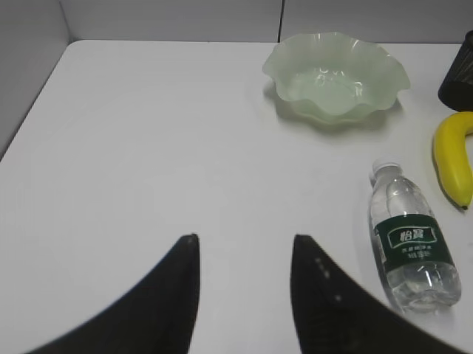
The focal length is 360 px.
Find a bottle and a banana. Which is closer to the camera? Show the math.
Bottle: at (421, 272), depth ~ 33.2 cm
Banana: at (455, 176), depth ~ 44.1 cm
Depths: 33.2 < 44.1
Answer: bottle
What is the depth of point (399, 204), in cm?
38.6
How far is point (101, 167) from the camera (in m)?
0.47
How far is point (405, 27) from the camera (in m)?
0.70
